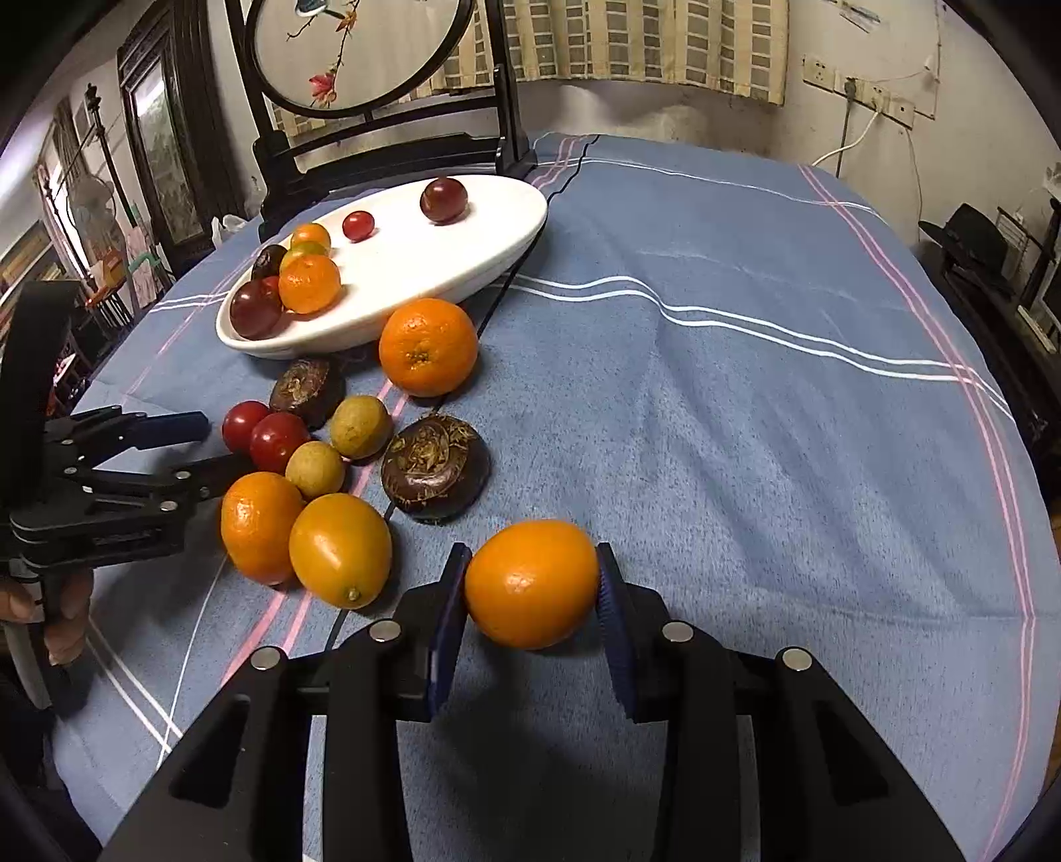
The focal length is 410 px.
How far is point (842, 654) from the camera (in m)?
0.096
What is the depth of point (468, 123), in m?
0.845
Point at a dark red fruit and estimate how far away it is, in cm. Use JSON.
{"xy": [443, 199], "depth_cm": 28.1}
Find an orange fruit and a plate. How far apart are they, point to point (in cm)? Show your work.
Orange fruit: pixel (532, 579), depth ≈ 9.4 cm
Plate: pixel (410, 258), depth ≈ 27.1 cm
Gap in the image plane ≈ 19.5 cm
Depth gap = 27.1 - 9.4 = 17.7 cm
Distance = √(gap in the image plane² + depth gap²) = √(19.5² + 17.7²) = 26.3 cm
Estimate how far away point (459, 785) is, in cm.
9.2
